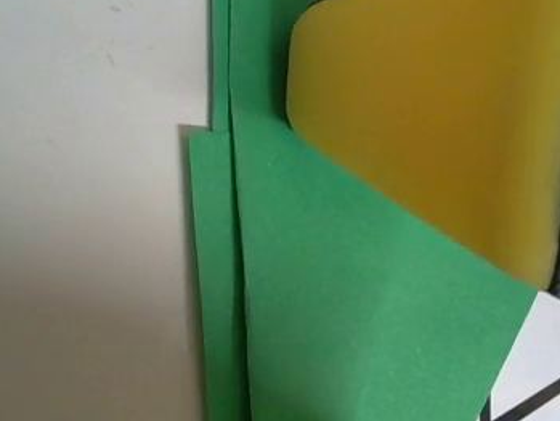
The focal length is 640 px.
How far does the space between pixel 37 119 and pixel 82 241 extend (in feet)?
0.042

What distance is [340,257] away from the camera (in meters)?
0.092

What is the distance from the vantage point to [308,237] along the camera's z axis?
8.8cm

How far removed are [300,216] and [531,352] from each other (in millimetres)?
75

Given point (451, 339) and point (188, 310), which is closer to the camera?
point (188, 310)

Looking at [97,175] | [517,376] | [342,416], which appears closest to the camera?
[97,175]

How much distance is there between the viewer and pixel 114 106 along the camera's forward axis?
0.231 ft

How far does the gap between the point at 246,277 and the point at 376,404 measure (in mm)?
35

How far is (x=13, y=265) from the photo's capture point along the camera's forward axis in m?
0.064

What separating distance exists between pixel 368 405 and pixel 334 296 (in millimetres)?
21

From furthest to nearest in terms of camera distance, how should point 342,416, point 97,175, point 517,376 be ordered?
point 517,376 → point 342,416 → point 97,175

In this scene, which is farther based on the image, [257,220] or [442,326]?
[442,326]

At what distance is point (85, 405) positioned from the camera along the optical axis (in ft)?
0.225

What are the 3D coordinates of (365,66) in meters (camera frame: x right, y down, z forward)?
(0.009, -0.015, 0.070)

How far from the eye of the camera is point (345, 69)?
0.237 feet

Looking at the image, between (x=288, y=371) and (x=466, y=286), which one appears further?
(x=466, y=286)

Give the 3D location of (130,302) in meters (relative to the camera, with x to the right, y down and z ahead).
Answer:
(-0.016, 0.010, 0.072)

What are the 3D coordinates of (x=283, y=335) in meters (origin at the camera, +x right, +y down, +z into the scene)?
(0.000, 0.017, 0.086)

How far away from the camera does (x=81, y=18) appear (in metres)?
0.068

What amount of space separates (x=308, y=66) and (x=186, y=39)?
0.046ft

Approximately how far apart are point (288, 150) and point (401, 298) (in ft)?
0.111

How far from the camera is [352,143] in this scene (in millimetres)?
72

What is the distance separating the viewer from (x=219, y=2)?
7.8 centimetres
